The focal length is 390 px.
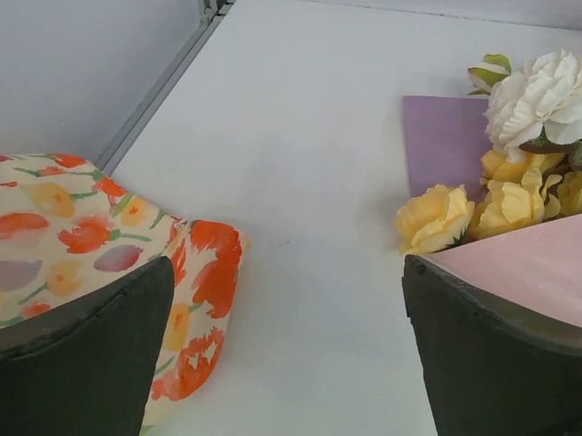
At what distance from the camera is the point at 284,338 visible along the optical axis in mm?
239

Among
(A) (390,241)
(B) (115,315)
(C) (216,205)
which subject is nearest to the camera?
(B) (115,315)

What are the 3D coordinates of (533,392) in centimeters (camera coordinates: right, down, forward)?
(4.4, 3.1, 6.9)

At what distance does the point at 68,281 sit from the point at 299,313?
147 millimetres

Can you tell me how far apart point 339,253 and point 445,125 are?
0.157 metres

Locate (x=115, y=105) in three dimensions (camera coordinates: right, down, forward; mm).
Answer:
(-186, -119, 413)

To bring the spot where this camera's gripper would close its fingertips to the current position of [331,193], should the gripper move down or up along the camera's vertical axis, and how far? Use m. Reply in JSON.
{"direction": "up", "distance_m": 0.037}

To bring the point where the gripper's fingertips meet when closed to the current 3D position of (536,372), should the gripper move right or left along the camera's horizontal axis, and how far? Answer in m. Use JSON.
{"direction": "right", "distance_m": 0.045}

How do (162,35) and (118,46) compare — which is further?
(162,35)

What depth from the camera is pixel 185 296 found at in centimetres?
23.1

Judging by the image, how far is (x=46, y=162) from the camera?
28.8 centimetres

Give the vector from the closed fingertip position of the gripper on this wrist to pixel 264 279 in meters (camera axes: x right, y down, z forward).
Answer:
(-0.016, 0.023, 0.114)

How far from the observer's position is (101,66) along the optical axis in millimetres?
384

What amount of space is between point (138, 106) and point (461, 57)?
13.27 inches

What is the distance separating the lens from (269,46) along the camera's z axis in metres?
0.429

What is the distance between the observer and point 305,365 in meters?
0.229

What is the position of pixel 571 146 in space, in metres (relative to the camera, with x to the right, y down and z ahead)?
(0.170, -0.043, 0.235)

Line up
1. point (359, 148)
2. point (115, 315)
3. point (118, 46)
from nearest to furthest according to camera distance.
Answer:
point (115, 315)
point (359, 148)
point (118, 46)

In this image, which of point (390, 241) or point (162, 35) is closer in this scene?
point (390, 241)

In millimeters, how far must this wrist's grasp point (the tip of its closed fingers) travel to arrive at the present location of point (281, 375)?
106

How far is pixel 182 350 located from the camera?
21.7 centimetres

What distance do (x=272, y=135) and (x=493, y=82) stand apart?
177mm

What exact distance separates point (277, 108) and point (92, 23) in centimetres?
19.1

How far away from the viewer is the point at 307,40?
0.434 meters

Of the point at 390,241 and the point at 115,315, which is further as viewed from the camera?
the point at 390,241

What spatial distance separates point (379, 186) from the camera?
305mm

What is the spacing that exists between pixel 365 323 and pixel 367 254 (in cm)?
5.0
